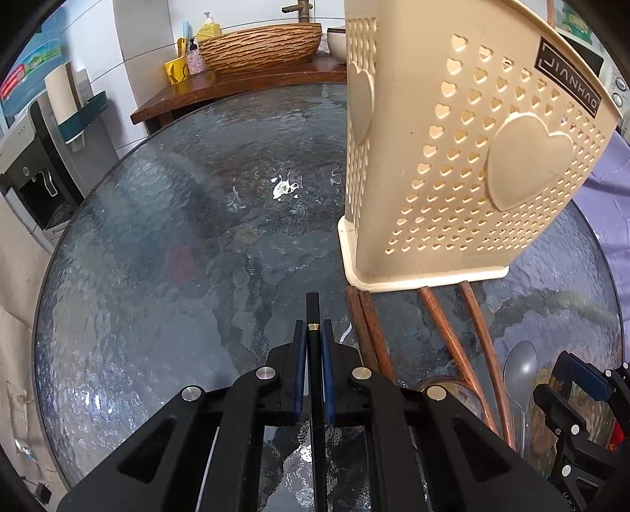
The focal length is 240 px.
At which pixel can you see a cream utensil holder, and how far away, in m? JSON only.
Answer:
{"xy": [465, 158], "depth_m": 0.063}

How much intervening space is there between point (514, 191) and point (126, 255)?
0.880 feet

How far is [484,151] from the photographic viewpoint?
0.195 feet

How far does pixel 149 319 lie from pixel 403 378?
0.165 m

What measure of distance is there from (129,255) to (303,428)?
190mm

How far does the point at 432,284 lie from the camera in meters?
0.140

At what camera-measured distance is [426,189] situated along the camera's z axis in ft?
0.254

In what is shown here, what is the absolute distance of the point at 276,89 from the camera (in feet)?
1.232

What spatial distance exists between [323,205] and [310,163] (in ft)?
0.206

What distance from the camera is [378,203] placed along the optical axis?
0.286 ft

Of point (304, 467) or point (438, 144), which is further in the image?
point (304, 467)

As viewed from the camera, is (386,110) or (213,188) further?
(213,188)

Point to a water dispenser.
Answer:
(32, 173)

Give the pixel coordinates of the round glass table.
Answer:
[177,236]

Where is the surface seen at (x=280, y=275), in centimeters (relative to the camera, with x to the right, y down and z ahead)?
(-2.1, 0.7, 15.3)

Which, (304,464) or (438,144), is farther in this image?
(304,464)

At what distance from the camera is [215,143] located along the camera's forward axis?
0.255 meters

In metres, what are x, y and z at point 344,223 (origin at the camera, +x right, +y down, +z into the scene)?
(0.021, -0.029, 0.166)

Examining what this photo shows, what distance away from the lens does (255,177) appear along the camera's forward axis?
0.210 metres

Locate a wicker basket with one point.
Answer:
(260, 45)

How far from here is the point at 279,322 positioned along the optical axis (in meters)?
0.136

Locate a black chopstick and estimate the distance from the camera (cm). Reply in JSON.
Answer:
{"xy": [313, 311], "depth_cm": 12.1}
